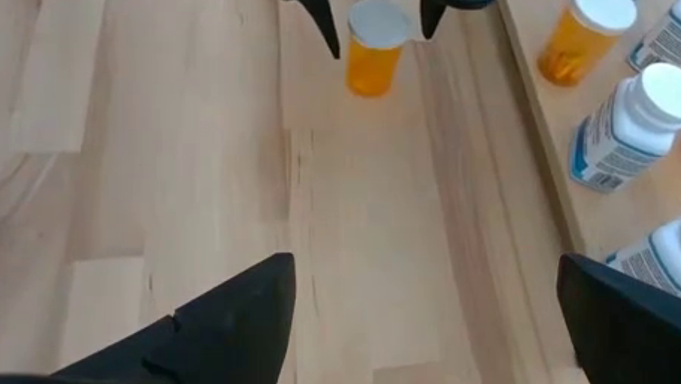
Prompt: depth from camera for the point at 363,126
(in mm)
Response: Approximately 381 mm.

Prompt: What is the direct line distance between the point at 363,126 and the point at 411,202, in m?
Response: It comes to 0.073 m.

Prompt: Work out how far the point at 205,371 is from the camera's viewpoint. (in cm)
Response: 6.7 cm or so.

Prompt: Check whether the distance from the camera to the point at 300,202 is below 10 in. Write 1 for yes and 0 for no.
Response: 0

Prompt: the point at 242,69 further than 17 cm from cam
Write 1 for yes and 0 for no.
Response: 1

